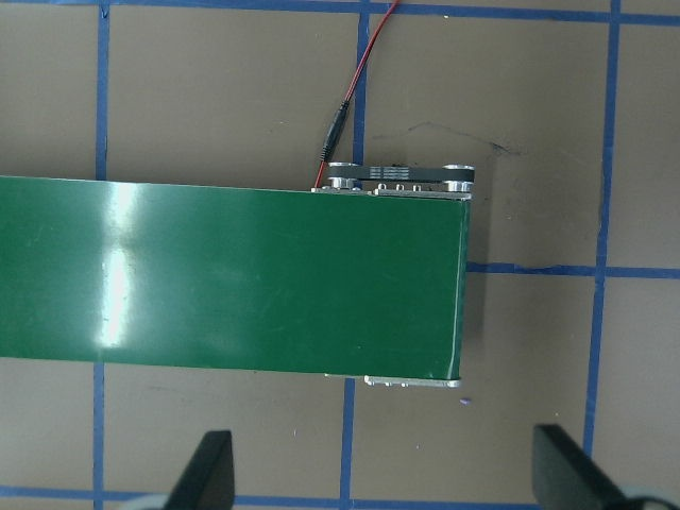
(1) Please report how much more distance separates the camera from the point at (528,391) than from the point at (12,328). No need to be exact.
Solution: roughly 73 mm
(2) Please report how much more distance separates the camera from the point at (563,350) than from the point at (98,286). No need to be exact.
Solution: roughly 72 mm
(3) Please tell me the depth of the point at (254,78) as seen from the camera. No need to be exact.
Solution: roughly 461 mm
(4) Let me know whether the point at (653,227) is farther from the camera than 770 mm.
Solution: no
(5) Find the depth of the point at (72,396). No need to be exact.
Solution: roughly 479 mm
